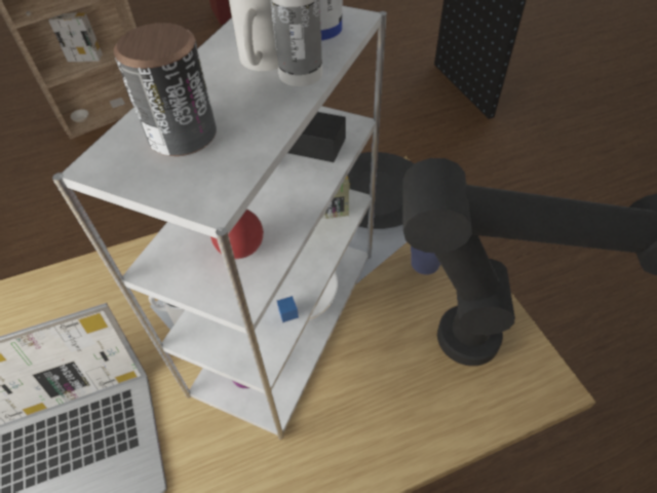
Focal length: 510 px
Can you estimate how far point (x=323, y=121) is from the can at (x=167, y=87) (mm)?
348 mm
Compare the mug at (x=262, y=34) with the laptop at (x=76, y=410): which one is closer to the camera?
The mug
Is it the case that point (x=101, y=217) lies farther from the camera than the can at (x=167, y=87)? Return a boolean.
True
Has point (x=323, y=121) got more than 1000 mm of space between it and the camera? Return a boolean.
False
Tell me the distance from the viewpoint to point (x=249, y=167). Report lengths in mm.
518 mm
what depth is point (x=344, y=335) at
Report lengths in mm.
1021 mm
How far apart, point to point, are point (x=101, y=217) and the mug at (x=262, y=34) (mm)?
2004 mm
